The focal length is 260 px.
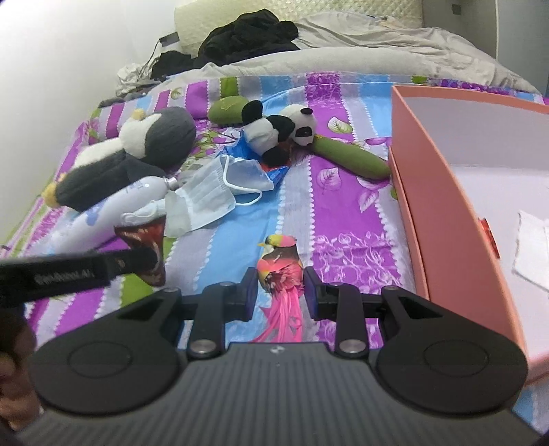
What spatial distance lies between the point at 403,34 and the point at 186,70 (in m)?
1.370

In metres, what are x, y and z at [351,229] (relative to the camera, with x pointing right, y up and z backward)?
(0.078, -0.016, -0.264)

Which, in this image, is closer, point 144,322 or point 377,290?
point 144,322

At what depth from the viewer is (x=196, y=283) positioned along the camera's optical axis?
24.0 cm

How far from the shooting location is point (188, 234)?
306 mm

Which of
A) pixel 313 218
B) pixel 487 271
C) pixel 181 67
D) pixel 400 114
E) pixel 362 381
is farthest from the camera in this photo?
pixel 181 67

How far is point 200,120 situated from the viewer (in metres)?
0.599

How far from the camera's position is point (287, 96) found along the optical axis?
0.522m

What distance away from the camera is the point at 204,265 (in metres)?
0.259

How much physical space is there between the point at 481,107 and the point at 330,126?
0.260m

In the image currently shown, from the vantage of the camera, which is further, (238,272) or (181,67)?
(181,67)

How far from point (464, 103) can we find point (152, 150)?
47.1cm

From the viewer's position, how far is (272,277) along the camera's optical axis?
0.148m

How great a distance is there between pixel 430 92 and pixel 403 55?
38.6 cm

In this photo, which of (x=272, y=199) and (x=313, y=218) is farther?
(x=272, y=199)

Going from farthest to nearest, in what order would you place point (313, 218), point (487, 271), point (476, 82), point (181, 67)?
point (181, 67) > point (476, 82) > point (313, 218) > point (487, 271)

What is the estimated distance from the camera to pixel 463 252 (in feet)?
0.338

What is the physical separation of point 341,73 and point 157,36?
6.135ft

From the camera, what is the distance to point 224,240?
0.926ft

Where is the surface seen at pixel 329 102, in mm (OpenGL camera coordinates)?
(106, 234, -492)

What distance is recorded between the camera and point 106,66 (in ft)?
4.174

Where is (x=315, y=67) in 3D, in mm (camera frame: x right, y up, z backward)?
(89, 349, -532)

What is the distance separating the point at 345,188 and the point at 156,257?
0.234 metres
